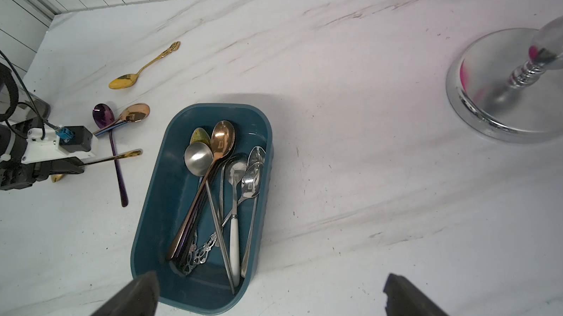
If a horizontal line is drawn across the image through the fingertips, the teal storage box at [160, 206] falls above it.
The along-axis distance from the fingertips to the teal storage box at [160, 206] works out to 211 millimeters.
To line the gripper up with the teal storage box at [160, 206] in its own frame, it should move 160 millimeters left and 129 millimeters down.
